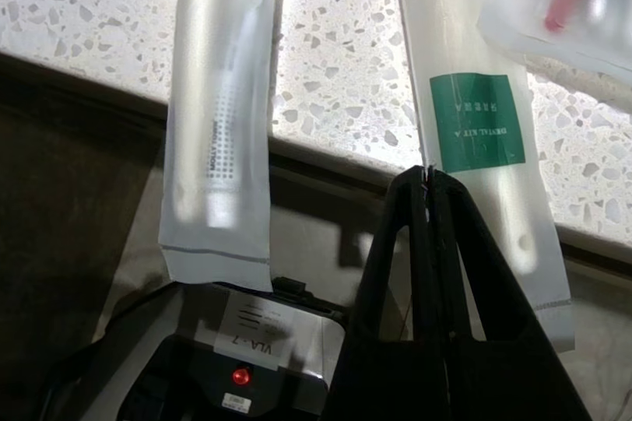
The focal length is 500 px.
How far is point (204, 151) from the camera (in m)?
0.150
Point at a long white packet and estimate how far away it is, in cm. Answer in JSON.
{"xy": [215, 200], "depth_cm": 15.1}
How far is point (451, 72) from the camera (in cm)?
15.1
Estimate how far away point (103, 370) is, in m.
0.756
